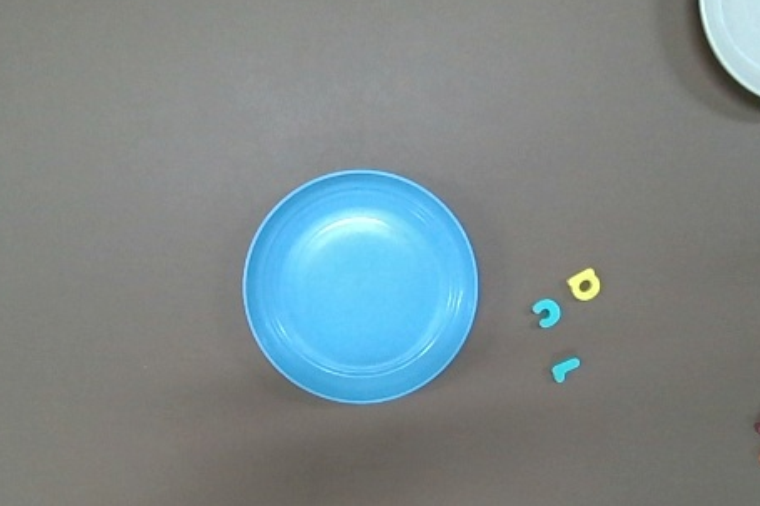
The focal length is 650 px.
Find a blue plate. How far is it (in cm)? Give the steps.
Pixel: (361, 276)
Edge pixels: (244, 287), (476, 287)
Size in the image = 476 - 244 = 232 px
Physical size ≈ 19.6 cm
Depth = focal length · physical size / size in the image = 650 · 19.6 / 232 = 54.9 cm
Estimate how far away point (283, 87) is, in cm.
54.0
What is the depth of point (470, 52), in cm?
53.6
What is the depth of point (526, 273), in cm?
56.9
